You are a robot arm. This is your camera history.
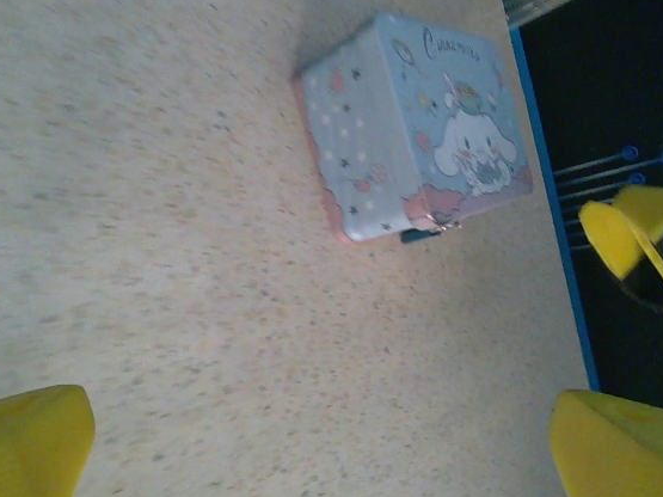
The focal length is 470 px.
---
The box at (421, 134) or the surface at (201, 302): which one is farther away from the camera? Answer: the box at (421, 134)
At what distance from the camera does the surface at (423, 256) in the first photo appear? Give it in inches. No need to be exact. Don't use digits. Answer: fifteen inches
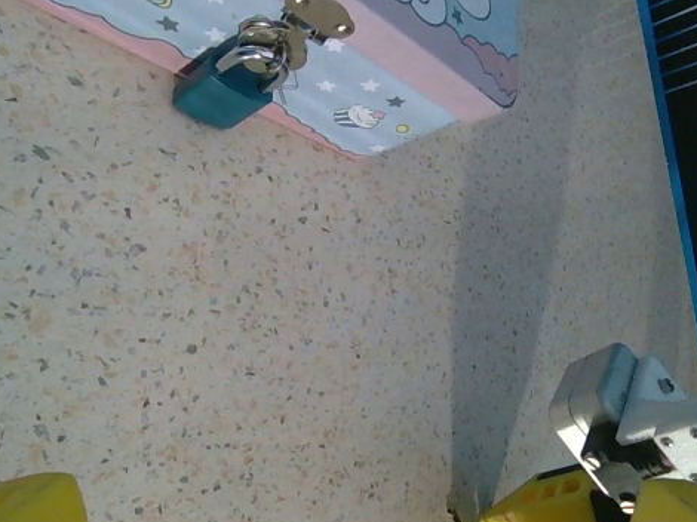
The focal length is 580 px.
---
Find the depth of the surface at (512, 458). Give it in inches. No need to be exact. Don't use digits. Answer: twelve inches
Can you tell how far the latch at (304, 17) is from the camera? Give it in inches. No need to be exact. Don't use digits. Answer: seven inches
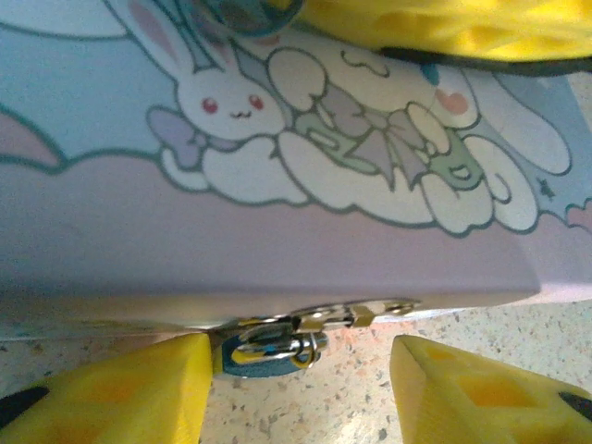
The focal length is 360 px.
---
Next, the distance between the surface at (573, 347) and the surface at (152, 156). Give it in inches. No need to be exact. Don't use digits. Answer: nine inches
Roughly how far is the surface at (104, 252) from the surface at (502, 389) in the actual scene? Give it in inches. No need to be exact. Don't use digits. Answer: three inches
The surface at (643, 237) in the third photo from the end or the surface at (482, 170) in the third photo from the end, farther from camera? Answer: the surface at (482, 170) in the third photo from the end
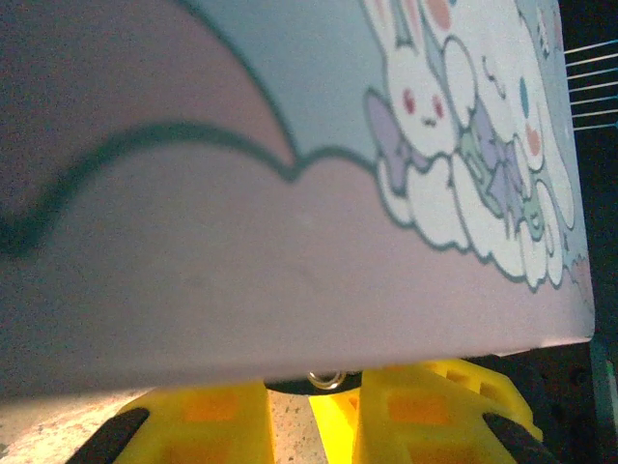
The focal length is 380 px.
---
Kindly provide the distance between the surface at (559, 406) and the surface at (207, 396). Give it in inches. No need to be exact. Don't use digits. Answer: five inches
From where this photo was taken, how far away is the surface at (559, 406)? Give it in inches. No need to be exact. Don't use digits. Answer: five inches
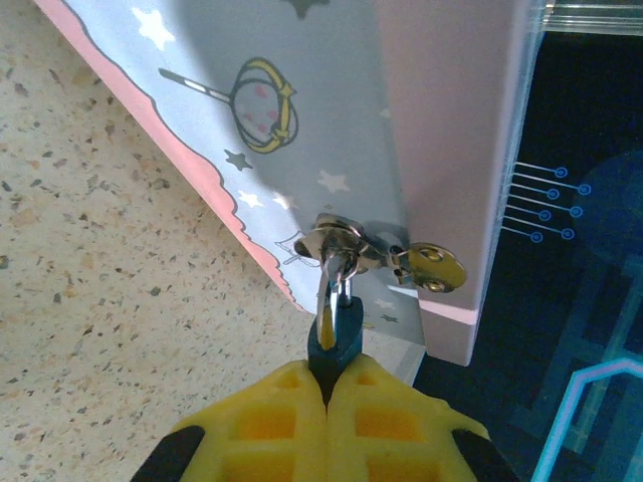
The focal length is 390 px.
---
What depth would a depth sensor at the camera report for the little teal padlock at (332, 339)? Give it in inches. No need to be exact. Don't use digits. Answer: three inches
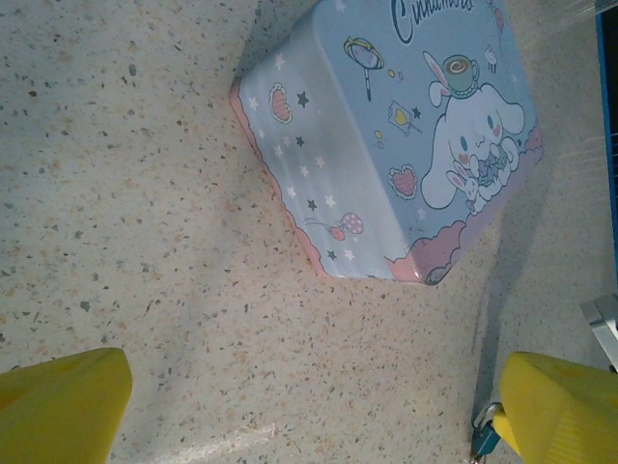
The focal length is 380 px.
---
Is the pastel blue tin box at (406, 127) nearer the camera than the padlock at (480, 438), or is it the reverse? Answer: the pastel blue tin box
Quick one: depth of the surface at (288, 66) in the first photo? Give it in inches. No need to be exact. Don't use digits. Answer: twelve inches
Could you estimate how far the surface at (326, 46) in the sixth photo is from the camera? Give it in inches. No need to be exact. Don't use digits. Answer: six inches
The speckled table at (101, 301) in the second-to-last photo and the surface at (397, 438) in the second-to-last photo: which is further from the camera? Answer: the speckled table at (101, 301) in the second-to-last photo
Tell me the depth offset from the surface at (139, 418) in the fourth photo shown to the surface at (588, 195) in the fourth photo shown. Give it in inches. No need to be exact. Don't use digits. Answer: nineteen inches
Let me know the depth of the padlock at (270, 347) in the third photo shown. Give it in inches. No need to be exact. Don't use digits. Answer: three inches
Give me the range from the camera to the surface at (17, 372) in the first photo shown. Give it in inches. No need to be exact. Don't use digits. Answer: seven inches
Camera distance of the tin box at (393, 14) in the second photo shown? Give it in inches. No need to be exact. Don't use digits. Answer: seven inches
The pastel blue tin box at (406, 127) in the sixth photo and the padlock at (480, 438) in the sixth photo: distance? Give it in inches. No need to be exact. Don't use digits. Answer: eleven inches
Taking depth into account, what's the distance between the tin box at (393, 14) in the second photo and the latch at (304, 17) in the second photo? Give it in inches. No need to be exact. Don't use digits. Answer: one inch
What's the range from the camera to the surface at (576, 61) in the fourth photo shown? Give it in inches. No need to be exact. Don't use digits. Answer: twenty-one inches
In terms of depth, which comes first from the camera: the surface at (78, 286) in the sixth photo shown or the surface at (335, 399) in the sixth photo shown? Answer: the surface at (78, 286) in the sixth photo shown
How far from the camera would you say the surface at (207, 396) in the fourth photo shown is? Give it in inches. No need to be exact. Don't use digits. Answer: three inches
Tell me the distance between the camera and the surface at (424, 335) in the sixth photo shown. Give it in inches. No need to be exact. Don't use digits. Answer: eleven inches
